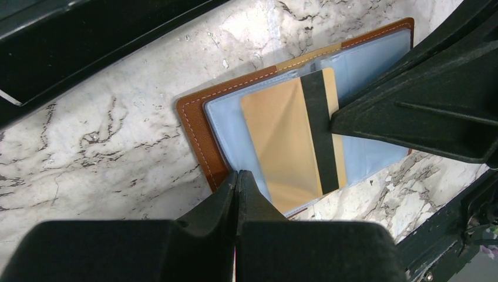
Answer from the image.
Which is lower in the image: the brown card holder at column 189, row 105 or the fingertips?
the fingertips
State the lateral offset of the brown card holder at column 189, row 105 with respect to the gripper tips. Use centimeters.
left by 2.5 cm
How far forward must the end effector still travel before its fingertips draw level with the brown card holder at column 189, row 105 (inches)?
0.8 in
